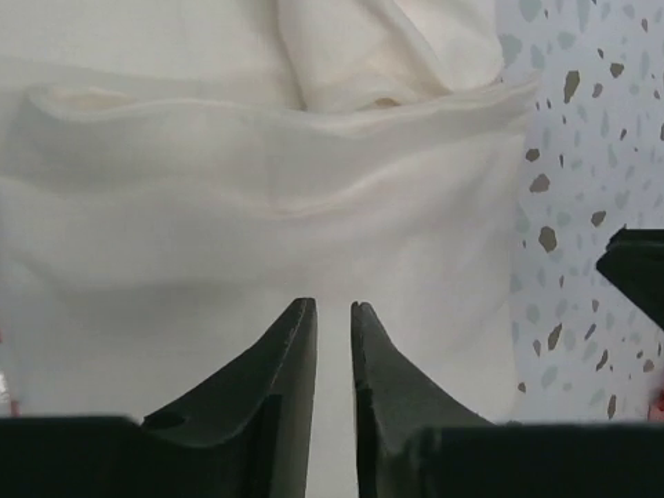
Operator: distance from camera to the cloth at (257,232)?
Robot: 0.217 meters
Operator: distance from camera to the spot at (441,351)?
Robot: 0.293 meters
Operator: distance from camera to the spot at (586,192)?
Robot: 0.365 meters
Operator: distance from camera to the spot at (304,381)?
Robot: 0.118 meters
